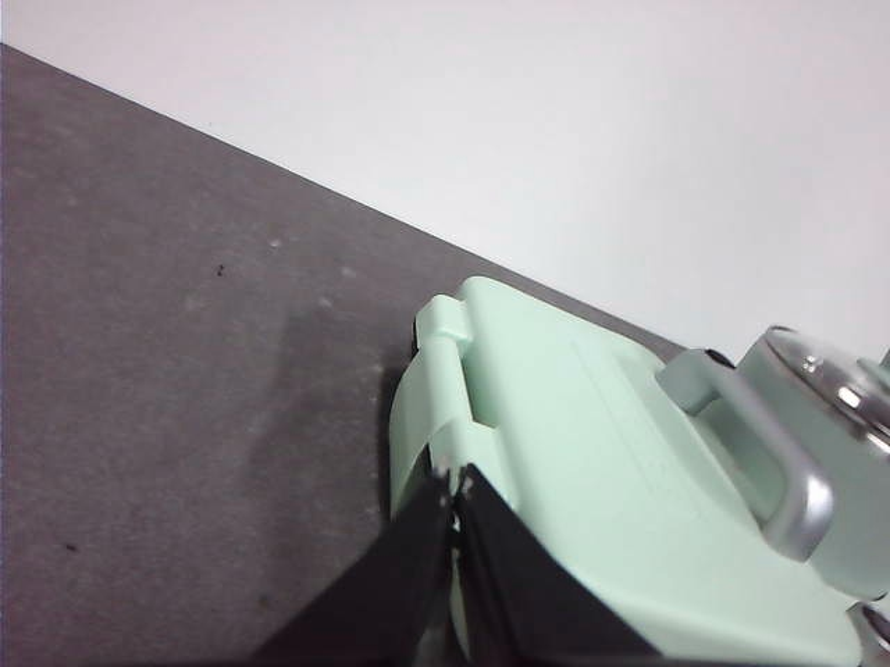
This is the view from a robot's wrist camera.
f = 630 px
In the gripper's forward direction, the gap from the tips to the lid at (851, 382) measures 24 cm.
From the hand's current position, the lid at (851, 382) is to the right.
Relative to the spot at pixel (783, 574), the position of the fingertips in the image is higher.
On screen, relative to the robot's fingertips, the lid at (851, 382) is higher.
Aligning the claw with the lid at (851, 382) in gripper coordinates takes 24 cm right and 9 cm down.
